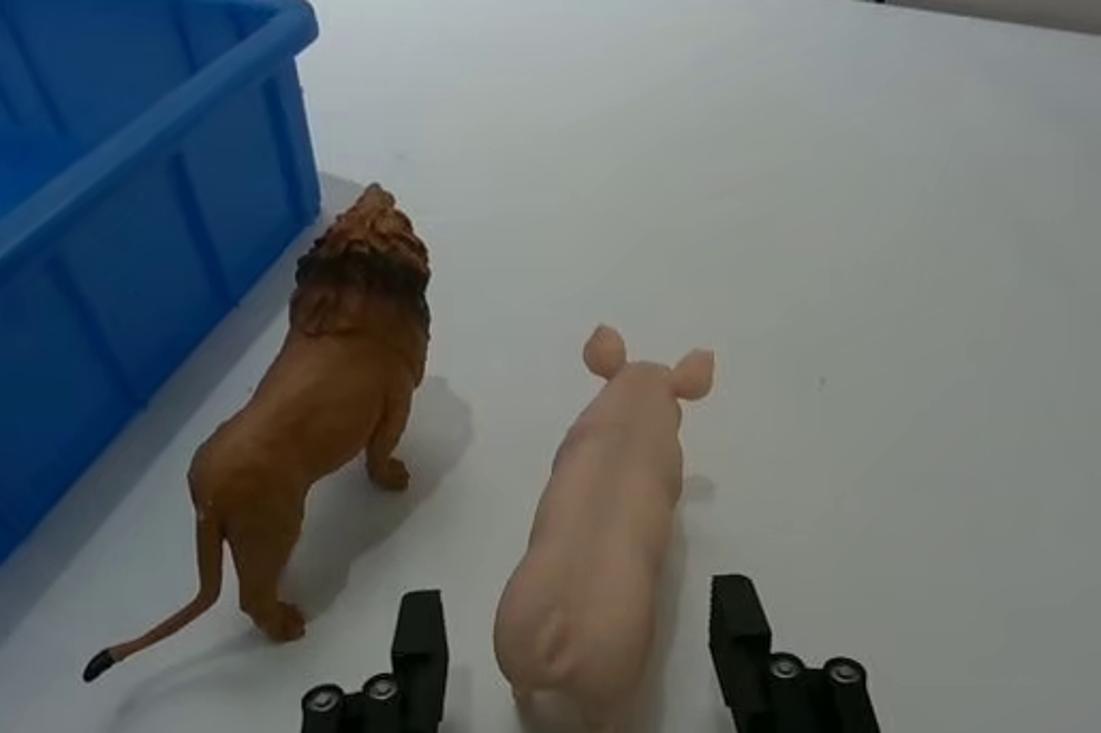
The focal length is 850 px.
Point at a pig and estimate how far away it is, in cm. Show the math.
Position in the image: (601, 526)
Edge pixels: (531, 533), (665, 562)
Span in the image = sqrt((665 - 531)^2 + (562 - 533)^2) = 137 px
Actual span: about 2.8 cm
Depth = focal length * actual span / span in the image = 850 * 2.8 / 137 = 17.4 cm
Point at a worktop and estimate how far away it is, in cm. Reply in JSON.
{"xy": [943, 268], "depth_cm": 29.5}
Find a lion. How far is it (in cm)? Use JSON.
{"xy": [321, 419], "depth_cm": 18.2}
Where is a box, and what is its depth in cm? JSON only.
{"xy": [90, 204], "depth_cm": 19.7}
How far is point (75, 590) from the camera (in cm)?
20.4
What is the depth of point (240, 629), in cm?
19.9
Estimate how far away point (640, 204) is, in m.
0.319
